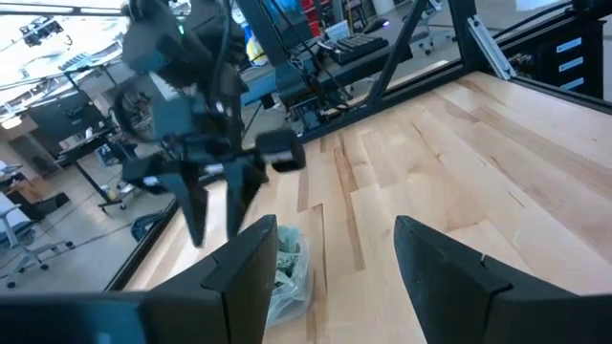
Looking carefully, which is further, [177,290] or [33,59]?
[33,59]

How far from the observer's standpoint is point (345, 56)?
0.94 meters

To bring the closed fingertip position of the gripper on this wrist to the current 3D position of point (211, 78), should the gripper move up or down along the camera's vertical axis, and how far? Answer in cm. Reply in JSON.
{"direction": "up", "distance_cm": 12.0}

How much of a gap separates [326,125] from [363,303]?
47.2 cm

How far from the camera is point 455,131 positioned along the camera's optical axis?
473mm

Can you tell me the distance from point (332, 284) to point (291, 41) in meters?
0.50

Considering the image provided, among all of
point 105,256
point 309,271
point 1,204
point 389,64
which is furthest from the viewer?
point 1,204

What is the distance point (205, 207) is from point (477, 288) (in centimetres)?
30.6

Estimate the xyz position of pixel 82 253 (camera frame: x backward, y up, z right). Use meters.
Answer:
(-3.315, -0.853, -2.443)

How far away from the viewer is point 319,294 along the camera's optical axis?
1.037 feet

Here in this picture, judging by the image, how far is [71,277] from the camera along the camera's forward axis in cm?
290.3

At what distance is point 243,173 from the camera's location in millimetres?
300

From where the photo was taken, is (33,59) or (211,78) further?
(33,59)

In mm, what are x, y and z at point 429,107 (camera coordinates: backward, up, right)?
(-584, 128, 229)

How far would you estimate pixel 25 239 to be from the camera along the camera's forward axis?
363.2 centimetres

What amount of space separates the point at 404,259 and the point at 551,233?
9.55 inches

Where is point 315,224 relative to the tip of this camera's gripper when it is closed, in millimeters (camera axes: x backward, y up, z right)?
(-318, -49, -1)

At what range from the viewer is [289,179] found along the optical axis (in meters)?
0.59

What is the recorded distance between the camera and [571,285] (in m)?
0.22

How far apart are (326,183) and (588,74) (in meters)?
0.60

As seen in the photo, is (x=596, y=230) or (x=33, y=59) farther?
(x=33, y=59)

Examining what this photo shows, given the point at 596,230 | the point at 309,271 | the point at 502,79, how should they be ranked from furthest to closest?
1. the point at 502,79
2. the point at 309,271
3. the point at 596,230

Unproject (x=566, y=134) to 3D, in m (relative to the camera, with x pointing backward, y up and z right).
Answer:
(-0.358, 0.048, 0.302)

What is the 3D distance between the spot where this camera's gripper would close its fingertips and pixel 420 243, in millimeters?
32

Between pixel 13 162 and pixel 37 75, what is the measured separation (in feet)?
3.50

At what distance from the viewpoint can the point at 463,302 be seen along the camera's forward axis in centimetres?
6.7

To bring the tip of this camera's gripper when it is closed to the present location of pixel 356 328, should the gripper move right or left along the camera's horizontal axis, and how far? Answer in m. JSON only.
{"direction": "right", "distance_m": 0.031}
